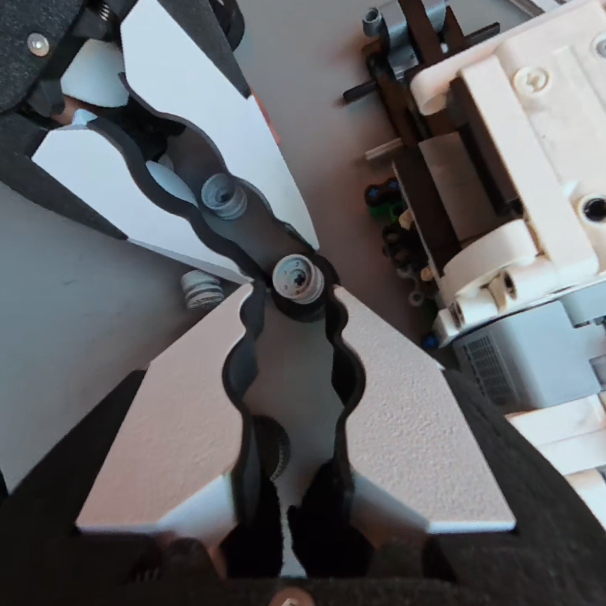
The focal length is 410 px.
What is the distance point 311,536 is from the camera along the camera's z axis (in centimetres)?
16.3

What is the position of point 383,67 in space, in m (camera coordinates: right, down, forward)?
(0.037, -0.105, 0.193)

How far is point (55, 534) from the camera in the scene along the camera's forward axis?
59 mm

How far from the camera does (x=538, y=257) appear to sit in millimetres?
87

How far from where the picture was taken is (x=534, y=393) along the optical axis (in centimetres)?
10.1

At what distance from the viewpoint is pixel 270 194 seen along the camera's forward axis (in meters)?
0.16

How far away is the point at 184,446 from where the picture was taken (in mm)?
74

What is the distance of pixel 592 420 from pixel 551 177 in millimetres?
58

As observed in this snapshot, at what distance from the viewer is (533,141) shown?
0.09 metres

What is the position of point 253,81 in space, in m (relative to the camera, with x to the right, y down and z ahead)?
(-0.025, -0.113, 0.219)

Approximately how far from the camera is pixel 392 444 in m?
0.07

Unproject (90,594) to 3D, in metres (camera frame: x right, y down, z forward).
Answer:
(-0.029, 0.039, 0.052)

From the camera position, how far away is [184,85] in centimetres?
14.1

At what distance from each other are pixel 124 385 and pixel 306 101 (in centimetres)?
17.2
